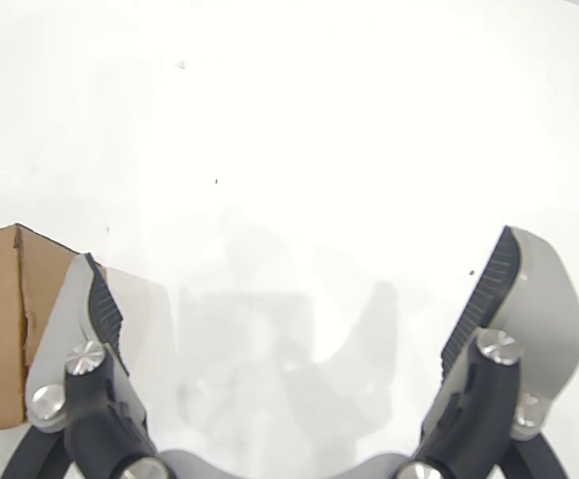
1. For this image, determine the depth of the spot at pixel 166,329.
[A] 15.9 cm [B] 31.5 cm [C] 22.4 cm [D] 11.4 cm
C
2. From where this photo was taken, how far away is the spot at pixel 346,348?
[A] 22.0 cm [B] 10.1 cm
A
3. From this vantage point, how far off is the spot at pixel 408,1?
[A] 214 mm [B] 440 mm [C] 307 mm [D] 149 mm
C
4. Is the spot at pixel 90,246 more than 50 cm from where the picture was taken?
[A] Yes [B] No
B
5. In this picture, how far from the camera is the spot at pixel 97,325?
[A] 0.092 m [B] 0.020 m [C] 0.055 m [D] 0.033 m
A
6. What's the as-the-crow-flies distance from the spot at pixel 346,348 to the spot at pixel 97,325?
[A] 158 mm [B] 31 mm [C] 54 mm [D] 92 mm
A
